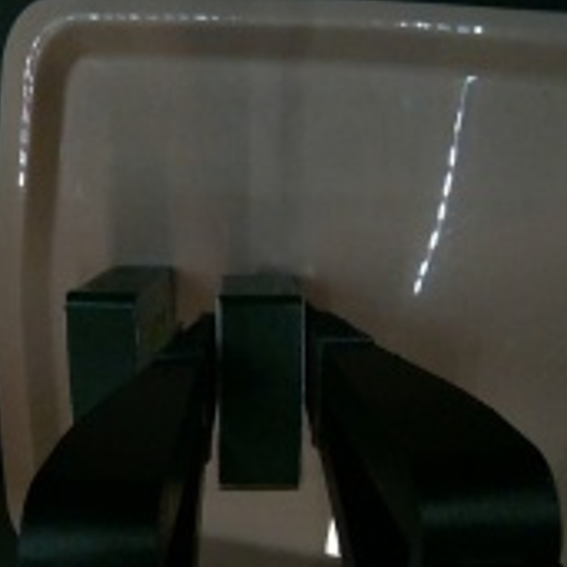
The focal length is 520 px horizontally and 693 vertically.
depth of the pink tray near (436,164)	16.3 cm.
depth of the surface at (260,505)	18.0 cm.
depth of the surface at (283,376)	12.6 cm.
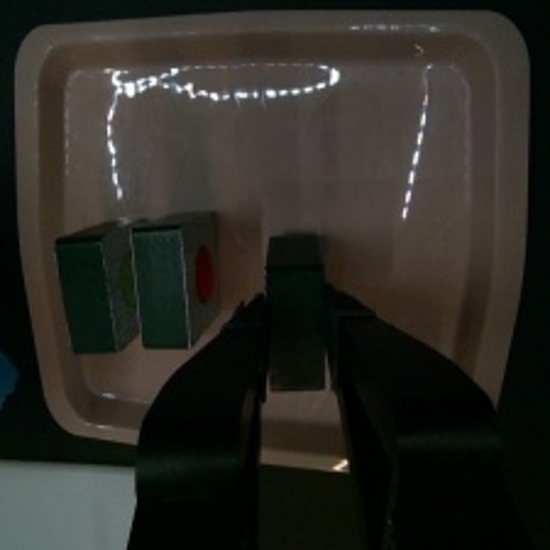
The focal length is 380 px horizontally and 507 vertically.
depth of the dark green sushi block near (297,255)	14.5 cm.
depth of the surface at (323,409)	18.2 cm.
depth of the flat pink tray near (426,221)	16.1 cm.
